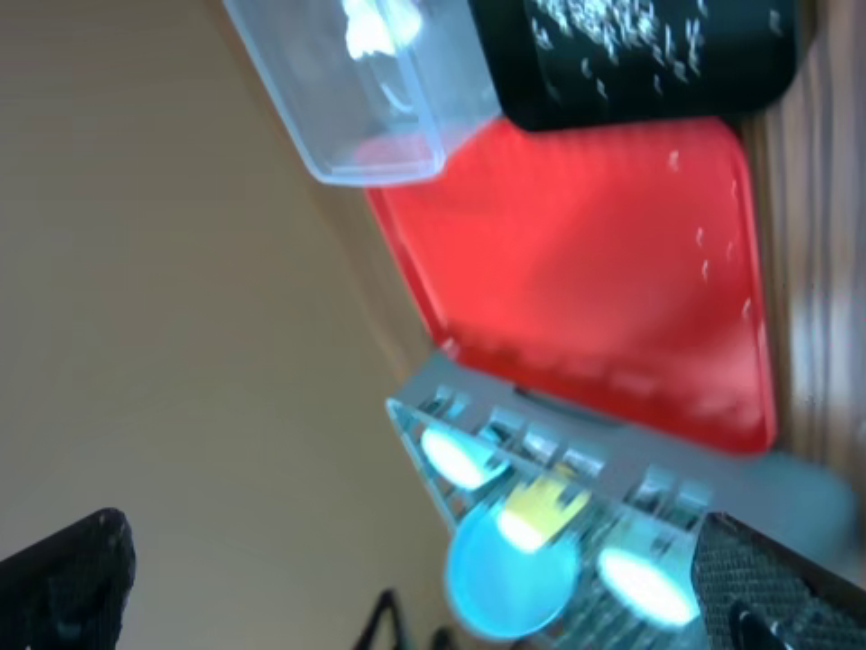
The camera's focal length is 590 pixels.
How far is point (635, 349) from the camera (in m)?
0.512
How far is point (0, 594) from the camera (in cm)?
6.6
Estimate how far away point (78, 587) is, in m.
0.079
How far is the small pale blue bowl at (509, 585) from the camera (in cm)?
77.0
